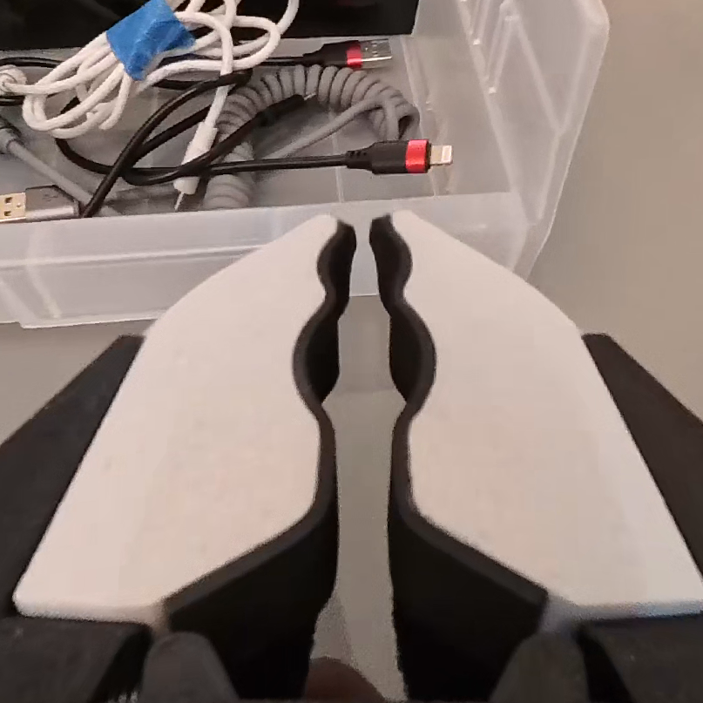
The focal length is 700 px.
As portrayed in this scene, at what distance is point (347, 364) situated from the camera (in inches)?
8.58

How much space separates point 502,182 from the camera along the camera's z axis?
0.188m

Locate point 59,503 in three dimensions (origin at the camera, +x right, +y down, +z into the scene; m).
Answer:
(-0.030, 0.015, 0.075)

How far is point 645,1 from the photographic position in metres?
0.308

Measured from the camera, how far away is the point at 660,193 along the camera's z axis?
25.0 cm

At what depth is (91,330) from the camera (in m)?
0.225

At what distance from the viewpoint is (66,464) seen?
3.11 inches

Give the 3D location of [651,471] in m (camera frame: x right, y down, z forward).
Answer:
(0.032, 0.012, 0.076)

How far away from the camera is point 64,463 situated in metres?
0.079

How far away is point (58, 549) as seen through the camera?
0.233ft

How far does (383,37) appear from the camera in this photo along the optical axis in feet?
0.954
